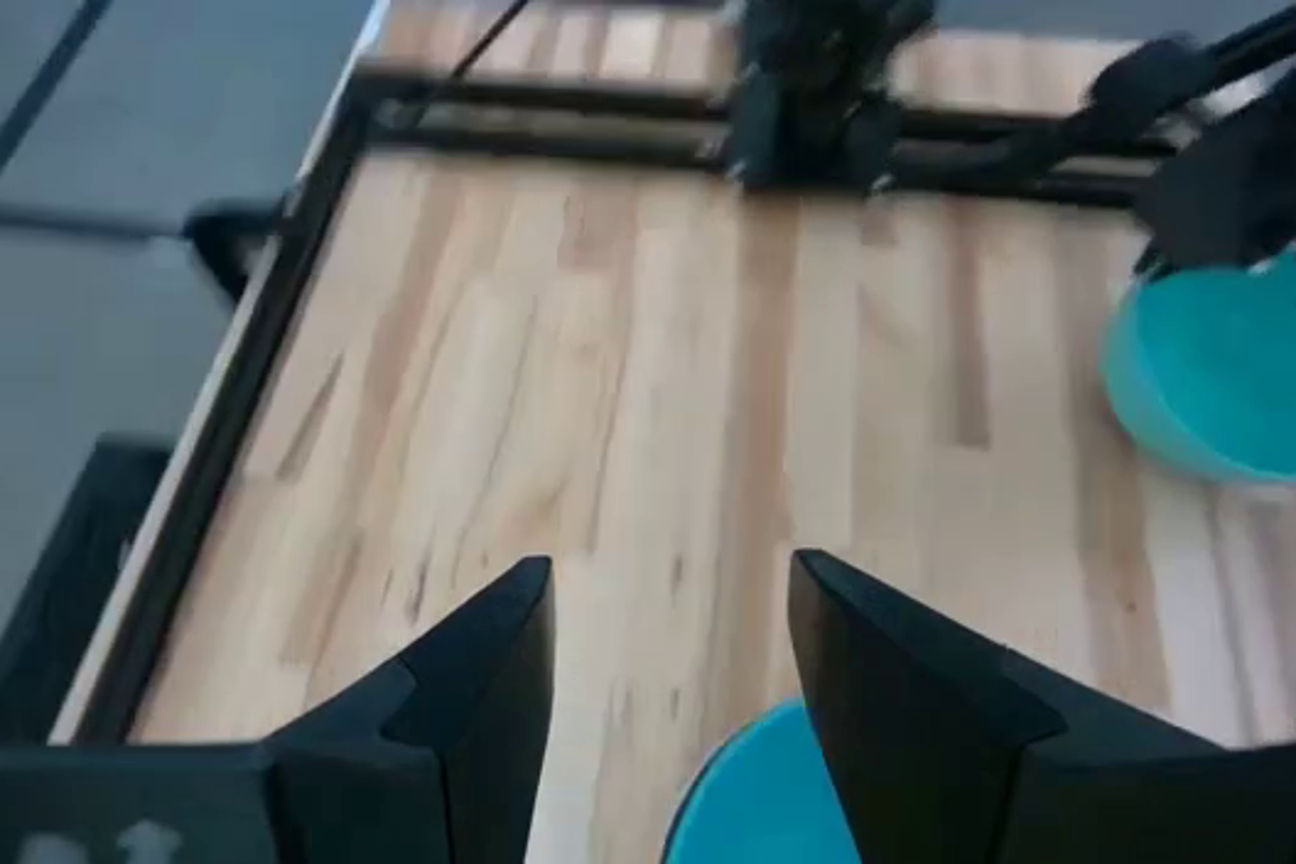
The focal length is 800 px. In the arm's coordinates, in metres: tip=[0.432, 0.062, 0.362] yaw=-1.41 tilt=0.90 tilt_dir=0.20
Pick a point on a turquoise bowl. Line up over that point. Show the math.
Turquoise bowl: pixel (759, 833)
Going straight down, the gripper lands at: (656, 842)
Offset right in the picture ≈ 0.036 m
Offset up in the picture ≈ -0.010 m
Picture right, in the arm's axes = (cos(yaw), sin(yaw)) = (cos(-1.41), sin(-1.41)) = (0.160, -0.987)
Picture up, in the arm's axes = (-sin(yaw), cos(yaw)) = (0.987, 0.160)
Move = offset right · picture right + offset up · picture up = 0.036 · (0.160, -0.987) + (-0.010) · (0.987, 0.160) = (-0.004, -0.037) m
Goal = tip + move = (0.432, 0.062) + (-0.004, -0.037) = (0.428, 0.025) m
Distance to move = √((-0.004)² + (-0.037)²) = 0.037 m
Lined up before moving (within 0.02 m)? 0.037 ≥ 0.02, so no
